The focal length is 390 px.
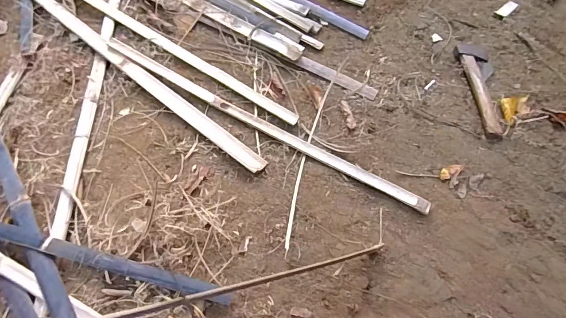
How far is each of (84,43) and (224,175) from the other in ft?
1.884

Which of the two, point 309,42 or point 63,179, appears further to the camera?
point 309,42

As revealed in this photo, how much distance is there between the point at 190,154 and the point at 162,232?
0.196m

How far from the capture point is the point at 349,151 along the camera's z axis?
87.2 cm

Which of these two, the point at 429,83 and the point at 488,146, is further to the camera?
the point at 429,83

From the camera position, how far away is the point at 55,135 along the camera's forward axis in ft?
3.021

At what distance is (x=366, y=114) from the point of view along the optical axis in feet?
3.019

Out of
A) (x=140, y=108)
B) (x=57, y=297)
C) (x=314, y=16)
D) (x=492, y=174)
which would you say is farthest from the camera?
(x=314, y=16)

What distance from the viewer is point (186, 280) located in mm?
737

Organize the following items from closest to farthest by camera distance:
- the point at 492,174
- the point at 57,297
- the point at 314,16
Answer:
the point at 57,297 → the point at 492,174 → the point at 314,16

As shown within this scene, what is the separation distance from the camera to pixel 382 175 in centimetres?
84.8

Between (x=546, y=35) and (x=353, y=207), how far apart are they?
743 millimetres

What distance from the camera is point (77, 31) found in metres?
1.057

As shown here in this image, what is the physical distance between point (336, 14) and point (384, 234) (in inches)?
24.52

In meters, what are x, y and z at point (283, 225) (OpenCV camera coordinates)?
(0.002, 0.135, 0.785)

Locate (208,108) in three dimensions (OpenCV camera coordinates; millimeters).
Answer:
(-179, -122, 929)

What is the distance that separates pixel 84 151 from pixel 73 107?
14.4cm

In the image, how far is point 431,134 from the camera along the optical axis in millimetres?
892

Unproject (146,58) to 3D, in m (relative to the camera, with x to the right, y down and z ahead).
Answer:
(-0.357, -0.261, 1.005)

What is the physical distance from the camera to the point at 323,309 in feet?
2.354

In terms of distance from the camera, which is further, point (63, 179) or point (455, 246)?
point (63, 179)

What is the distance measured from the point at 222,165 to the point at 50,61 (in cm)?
58.4

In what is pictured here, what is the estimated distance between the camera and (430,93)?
0.952m
